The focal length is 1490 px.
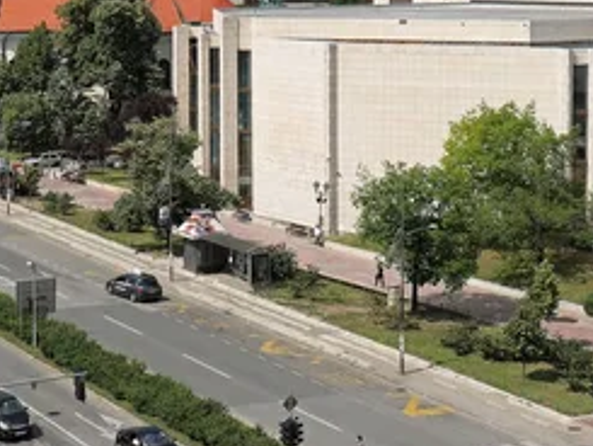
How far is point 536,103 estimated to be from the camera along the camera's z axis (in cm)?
8023

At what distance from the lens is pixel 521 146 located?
74.5 meters

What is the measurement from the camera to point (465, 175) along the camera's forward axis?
236ft

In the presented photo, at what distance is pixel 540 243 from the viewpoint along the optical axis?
239 ft

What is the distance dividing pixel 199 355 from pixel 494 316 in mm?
14865

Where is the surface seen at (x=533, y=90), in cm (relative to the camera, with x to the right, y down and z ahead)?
(1257, -705, 8057)

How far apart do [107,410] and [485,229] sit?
23.4m

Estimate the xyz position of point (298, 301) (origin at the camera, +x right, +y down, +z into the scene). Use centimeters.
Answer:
(9, 368, 7053)

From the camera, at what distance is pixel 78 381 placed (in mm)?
52521

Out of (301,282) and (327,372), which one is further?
(301,282)

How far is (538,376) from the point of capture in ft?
191

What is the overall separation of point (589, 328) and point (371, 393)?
1450 cm

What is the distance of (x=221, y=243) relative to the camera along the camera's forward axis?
75.9 meters

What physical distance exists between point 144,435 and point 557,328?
24985 millimetres

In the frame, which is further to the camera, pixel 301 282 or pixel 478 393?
pixel 301 282

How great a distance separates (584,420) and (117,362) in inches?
675

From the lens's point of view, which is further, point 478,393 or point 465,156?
point 465,156

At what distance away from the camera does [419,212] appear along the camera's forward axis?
212 feet

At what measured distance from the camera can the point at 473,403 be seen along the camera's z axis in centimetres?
5563

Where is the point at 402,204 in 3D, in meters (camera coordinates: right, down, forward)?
(4.49, -0.79, 64.09)

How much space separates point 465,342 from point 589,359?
5.41 m
